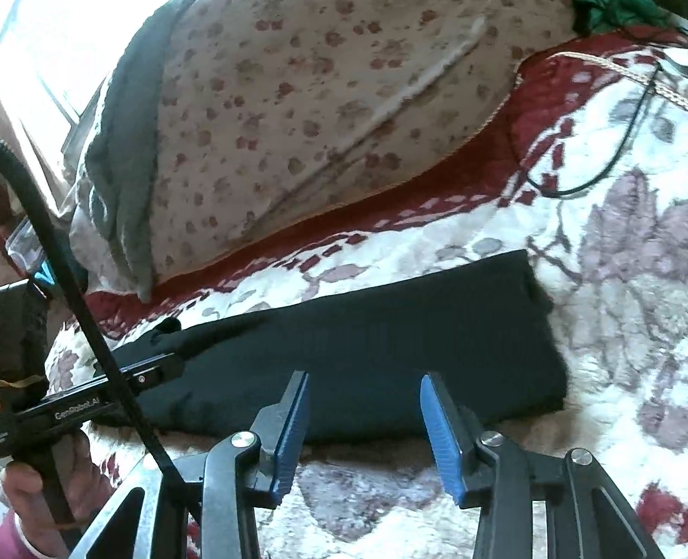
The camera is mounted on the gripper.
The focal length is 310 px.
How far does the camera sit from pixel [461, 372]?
About 13.8 centimetres
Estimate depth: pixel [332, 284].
About 28.9 centimetres
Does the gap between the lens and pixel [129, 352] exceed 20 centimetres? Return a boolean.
True
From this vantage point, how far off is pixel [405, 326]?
About 18.1 centimetres
